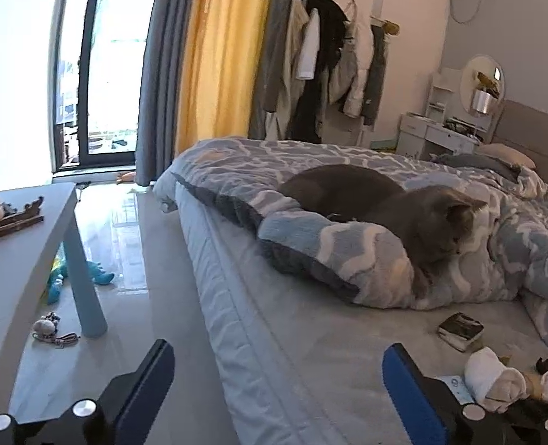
(1) Is the spot at pixel column 63, row 205 out past 0.3 m from the camera? Format: JSON
Solution: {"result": true}
(2) the spot at pixel column 499, row 40 or the spot at pixel column 286, row 402 nearer to camera
Format: JSON
Solution: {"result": "spot at pixel column 286, row 402"}
(3) The spot at pixel column 161, row 335 is how far from the camera? Answer in m. Format: JSON
Solution: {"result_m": 0.854}
(4) What's the distance to the spot at pixel column 372, row 123 from the camera position? Answer in m. Format: JSON
Solution: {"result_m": 2.054}
(5) Find the depth of the spot at pixel column 207, row 239. Answer in m. Format: JSON
Solution: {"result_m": 0.707}
